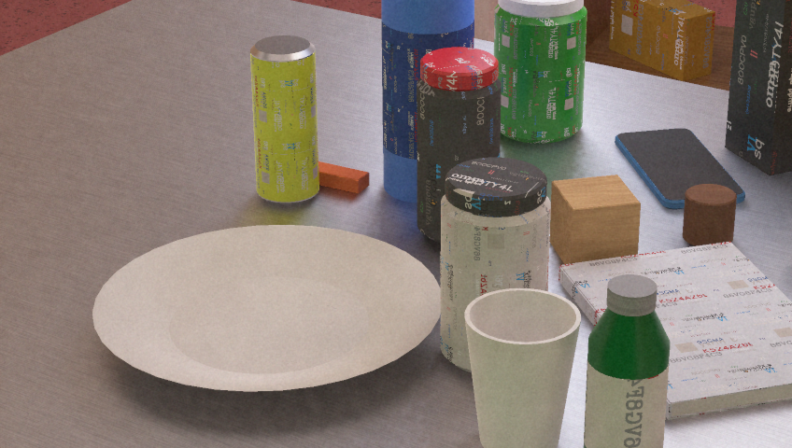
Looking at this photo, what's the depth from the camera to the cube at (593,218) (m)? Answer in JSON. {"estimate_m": 1.35}
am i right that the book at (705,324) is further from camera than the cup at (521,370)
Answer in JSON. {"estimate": true}
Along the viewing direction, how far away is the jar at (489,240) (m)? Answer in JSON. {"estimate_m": 1.17}
